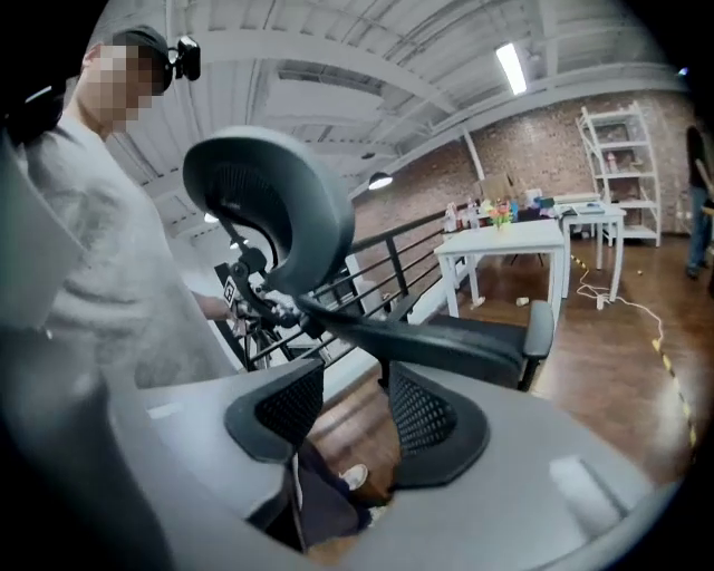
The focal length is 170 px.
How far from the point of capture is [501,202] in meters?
1.274

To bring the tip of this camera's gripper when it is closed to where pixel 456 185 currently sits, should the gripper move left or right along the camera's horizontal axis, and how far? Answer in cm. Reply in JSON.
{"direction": "right", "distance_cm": 214.6}

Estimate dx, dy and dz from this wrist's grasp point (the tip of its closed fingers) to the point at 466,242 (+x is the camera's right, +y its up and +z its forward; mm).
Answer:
(742, 321, 913)

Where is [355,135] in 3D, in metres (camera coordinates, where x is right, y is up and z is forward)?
(-0.070, 2.876, 2.696)

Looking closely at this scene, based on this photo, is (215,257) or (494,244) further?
(215,257)

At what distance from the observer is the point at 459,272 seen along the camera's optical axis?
6.881ft

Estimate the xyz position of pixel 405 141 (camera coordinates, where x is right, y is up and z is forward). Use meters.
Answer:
(1.172, 3.545, 3.434)

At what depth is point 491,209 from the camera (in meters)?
1.334

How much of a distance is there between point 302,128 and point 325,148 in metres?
0.649

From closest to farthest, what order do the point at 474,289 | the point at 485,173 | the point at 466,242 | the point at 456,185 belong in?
1. the point at 466,242
2. the point at 474,289
3. the point at 485,173
4. the point at 456,185

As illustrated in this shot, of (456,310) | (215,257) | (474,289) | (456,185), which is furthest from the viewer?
(215,257)

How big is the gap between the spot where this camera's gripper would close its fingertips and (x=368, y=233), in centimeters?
628.8

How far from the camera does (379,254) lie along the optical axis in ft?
19.912

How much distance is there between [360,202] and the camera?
5.631 metres

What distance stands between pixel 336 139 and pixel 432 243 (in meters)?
3.291

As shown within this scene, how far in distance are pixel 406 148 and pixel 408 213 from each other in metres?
1.711

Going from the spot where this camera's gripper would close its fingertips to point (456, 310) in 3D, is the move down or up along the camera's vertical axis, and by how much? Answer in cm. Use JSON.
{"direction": "down", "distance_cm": 18.1}

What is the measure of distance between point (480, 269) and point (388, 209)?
3498 mm

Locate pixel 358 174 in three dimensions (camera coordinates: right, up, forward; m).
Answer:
(-0.008, 3.592, 5.081)

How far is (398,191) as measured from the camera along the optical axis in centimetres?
430.4

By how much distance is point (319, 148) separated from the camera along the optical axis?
8.363 feet

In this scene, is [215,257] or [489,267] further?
[215,257]

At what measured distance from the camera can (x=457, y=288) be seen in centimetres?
192.7

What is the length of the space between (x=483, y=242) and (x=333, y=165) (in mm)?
4243

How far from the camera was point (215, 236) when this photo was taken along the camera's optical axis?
4321 mm

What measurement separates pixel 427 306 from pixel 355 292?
19.691 feet

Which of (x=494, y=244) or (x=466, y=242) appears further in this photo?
(x=466, y=242)
